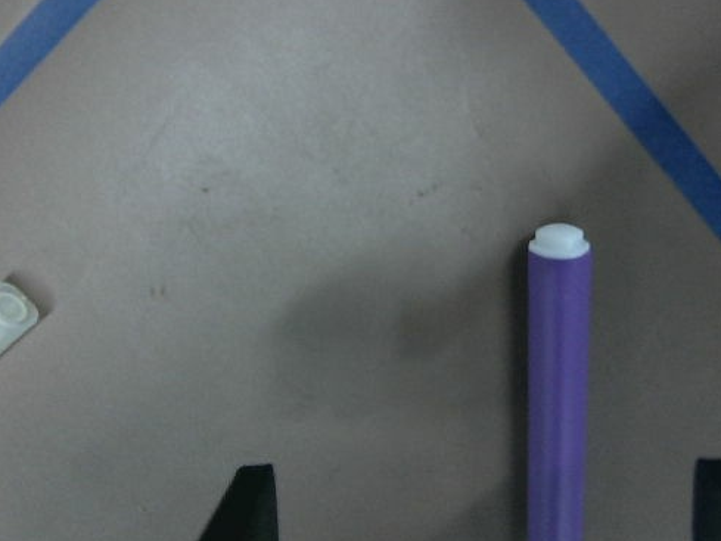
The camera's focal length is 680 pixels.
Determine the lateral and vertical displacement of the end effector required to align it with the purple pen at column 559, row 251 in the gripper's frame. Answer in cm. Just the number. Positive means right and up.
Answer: [2.1, 5.0]
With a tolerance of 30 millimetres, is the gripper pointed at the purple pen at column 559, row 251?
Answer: No.
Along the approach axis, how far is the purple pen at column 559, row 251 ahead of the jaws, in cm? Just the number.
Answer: 2.0
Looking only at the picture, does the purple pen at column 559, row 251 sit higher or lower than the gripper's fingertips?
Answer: Higher.
